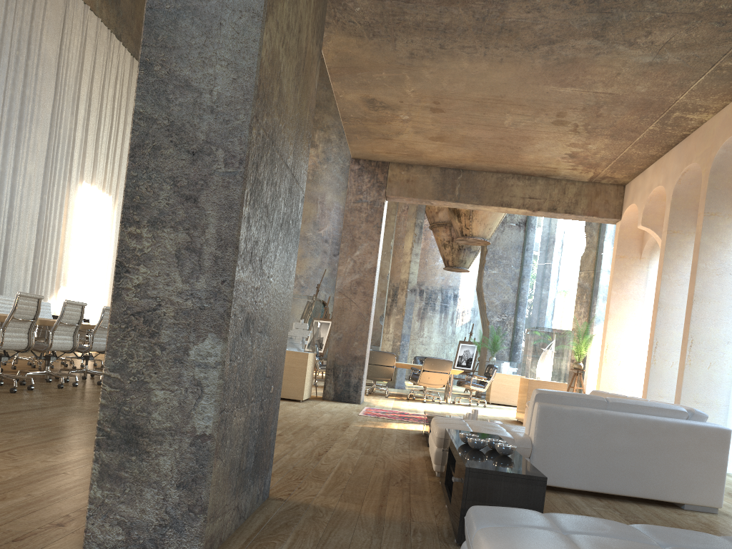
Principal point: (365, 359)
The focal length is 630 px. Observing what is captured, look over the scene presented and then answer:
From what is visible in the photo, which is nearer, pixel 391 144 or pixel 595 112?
pixel 595 112

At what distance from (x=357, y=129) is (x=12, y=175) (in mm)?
9331

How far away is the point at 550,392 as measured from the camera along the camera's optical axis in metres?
4.61

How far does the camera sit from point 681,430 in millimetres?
4407

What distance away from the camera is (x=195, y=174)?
2.26 metres

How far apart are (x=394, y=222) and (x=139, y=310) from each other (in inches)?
593

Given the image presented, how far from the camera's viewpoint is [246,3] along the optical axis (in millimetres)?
2244

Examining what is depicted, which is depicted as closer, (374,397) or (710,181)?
(710,181)

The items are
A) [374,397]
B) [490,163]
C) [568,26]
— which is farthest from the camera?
[374,397]

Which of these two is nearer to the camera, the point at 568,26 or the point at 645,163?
the point at 568,26

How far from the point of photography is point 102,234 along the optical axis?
59.0ft

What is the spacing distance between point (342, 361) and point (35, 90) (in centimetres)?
1030

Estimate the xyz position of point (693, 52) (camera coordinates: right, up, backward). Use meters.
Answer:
(2.94, 2.75, -5.63)

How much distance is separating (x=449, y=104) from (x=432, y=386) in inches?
234

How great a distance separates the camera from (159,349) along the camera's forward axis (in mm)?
2270

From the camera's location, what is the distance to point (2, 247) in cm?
1377

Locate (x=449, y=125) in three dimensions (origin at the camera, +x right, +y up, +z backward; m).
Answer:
(1.08, 3.00, -8.06)

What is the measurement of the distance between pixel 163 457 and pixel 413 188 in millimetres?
8312

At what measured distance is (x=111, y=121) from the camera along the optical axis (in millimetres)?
17742

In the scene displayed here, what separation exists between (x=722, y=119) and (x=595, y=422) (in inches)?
169

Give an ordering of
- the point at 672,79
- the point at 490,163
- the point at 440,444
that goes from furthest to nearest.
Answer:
the point at 490,163 → the point at 672,79 → the point at 440,444

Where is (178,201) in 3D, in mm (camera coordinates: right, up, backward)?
(-676, 568, -2264)

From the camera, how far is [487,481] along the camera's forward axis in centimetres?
286
